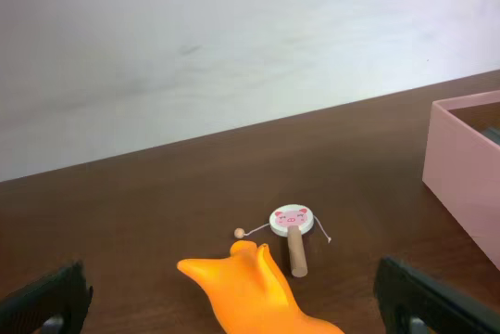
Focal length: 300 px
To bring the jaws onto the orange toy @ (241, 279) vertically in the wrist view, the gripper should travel 10.3 cm down.
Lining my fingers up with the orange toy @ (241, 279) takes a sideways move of 0.5 cm to the right.
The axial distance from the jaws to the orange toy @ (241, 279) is 9.5 cm.
